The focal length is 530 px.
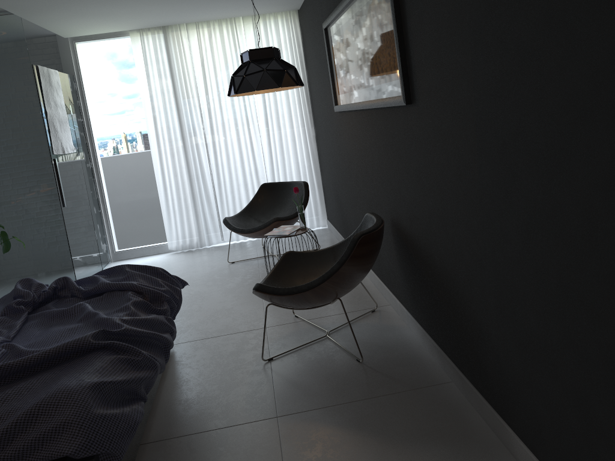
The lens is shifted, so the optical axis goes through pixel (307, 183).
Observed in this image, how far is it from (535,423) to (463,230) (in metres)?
0.73

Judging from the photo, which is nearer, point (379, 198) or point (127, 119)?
point (379, 198)

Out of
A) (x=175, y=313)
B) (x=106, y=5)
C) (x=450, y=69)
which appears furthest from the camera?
(x=106, y=5)

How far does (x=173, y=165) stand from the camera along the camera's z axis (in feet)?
19.3

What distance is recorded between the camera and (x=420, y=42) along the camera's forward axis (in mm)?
2295

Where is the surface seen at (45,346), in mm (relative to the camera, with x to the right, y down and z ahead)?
(-1152, 719, 2331)

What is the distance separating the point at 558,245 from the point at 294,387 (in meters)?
1.68

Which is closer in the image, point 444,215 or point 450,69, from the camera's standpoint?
point 450,69

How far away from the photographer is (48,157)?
4.67m

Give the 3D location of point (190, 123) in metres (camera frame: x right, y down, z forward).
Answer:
(-1.31, -0.67, 5.92)

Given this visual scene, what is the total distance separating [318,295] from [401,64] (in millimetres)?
1279

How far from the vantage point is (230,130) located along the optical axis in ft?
19.5

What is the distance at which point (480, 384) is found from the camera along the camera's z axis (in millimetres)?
2217

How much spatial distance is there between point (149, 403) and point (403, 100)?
1926 mm

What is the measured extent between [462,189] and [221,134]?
4.24 metres

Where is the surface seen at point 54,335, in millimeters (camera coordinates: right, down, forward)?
(-1150, 694, 2409)

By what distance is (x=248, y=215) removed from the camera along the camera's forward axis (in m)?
5.44

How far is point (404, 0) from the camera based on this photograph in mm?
2415

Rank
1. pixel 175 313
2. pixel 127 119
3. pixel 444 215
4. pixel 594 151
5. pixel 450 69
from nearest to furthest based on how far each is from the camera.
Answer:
pixel 594 151 < pixel 450 69 < pixel 444 215 < pixel 175 313 < pixel 127 119

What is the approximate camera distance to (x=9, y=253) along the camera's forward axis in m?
4.73

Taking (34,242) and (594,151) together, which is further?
(34,242)

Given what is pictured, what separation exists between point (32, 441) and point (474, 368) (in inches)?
67.0

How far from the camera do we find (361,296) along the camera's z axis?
3.85 meters
